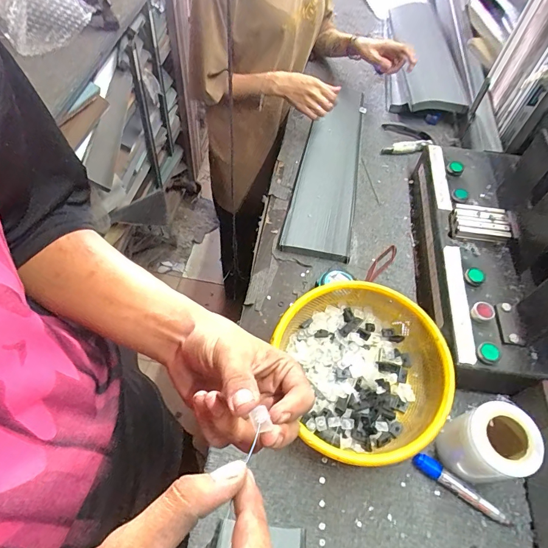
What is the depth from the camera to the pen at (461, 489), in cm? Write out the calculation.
Edge pixels: (414, 456), (511, 523)
Actual span across the view ≈ 15.0 cm
Span in pixels = √((511 - 414)² + (523 - 456)²) = 118 px
Focal length ≈ 380 px
Distance = focal length × actual span / span in pixels = 380 × 15.0 / 118 = 48.3 cm
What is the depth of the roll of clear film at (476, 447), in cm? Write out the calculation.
Edge pixels: (435, 443), (544, 443)
Actual span across the view ≈ 13.4 cm
Span in pixels = 544 - 435 = 109 px
Distance = focal length × actual span / span in pixels = 380 × 13.4 / 109 = 46.7 cm
